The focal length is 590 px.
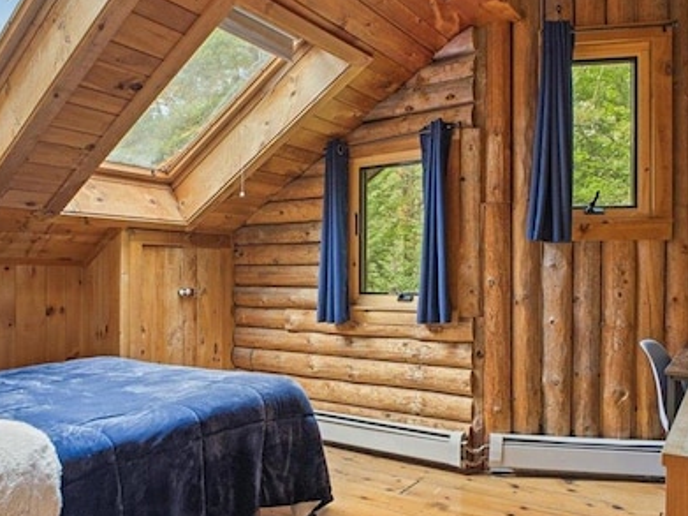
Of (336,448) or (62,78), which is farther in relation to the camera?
(336,448)

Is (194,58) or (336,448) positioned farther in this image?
(336,448)

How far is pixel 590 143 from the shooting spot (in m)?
3.69

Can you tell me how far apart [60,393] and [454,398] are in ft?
7.77

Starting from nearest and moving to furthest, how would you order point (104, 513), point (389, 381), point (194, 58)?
point (104, 513)
point (194, 58)
point (389, 381)

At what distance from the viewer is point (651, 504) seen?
3.16 metres

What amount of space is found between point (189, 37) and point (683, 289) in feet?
9.80

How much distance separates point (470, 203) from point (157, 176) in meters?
2.16

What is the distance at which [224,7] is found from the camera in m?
2.69

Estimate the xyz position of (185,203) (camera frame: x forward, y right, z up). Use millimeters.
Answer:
(4273, -1151, 392)

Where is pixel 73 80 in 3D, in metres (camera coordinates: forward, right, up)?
(2.61, -1.20, 0.79)

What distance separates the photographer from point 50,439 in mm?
1894

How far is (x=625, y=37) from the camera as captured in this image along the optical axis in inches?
141

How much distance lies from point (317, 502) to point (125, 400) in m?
1.07

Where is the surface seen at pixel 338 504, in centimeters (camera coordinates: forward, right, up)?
(313, -3, -132)

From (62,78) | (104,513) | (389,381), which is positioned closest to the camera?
(104,513)

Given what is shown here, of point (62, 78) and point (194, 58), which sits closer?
point (62, 78)

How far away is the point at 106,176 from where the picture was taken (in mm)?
3799

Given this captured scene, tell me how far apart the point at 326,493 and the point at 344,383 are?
4.98 feet

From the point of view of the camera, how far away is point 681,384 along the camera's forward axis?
2.73m

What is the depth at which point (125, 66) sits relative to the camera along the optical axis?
2.73 m

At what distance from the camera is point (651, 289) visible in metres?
3.52

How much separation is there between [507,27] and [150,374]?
294cm
